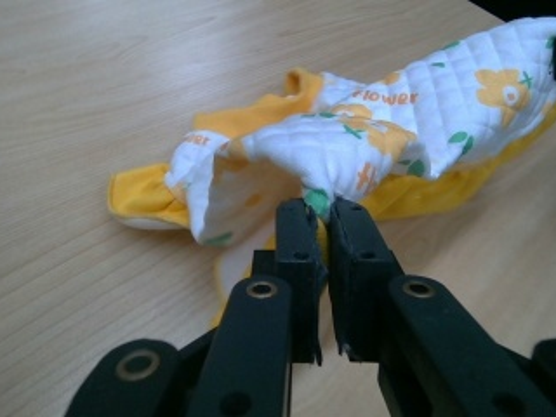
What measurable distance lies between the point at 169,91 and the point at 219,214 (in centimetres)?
15.5

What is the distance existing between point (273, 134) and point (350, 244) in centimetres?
6.4

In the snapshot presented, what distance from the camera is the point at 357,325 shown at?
80 mm

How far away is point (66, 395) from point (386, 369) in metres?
0.155

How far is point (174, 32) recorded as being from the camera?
1.096 feet

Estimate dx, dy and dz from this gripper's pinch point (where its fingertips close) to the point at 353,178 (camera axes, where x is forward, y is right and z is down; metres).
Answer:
(0.010, 0.015, -0.018)

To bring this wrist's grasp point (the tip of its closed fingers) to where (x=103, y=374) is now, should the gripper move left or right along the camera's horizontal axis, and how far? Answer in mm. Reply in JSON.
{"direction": "left", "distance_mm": 36}

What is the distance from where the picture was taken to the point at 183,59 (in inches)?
12.35

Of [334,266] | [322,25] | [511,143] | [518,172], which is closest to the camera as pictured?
[334,266]

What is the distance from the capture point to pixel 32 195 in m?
0.220

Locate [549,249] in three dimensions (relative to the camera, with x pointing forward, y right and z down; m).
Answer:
(0.256, 0.187, 0.028)

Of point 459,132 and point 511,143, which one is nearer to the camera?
point 459,132

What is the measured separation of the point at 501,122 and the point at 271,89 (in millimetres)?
186

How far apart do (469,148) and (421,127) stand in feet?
0.073

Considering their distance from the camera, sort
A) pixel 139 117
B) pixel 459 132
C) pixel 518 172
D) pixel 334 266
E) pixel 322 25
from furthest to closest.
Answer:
1. pixel 322 25
2. pixel 518 172
3. pixel 139 117
4. pixel 459 132
5. pixel 334 266

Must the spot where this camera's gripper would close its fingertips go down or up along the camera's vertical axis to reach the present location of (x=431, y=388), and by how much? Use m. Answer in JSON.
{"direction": "down", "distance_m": 0.019}

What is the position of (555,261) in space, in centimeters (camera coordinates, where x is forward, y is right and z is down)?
(25.0, 18.6, 3.6)

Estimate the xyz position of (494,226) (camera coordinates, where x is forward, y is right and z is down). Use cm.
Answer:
(26.0, 15.0, 1.3)

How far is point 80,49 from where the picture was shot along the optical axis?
0.301 meters

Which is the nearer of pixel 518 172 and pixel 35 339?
pixel 35 339

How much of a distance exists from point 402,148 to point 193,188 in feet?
0.355

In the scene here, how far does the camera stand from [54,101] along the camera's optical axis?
26.4 centimetres

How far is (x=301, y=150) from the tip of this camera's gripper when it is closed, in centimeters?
2.8

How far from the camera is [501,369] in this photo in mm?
52

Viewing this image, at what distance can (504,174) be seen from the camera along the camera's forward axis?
293 mm

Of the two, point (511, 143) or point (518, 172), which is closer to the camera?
point (511, 143)

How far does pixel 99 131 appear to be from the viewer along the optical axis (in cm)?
25.6
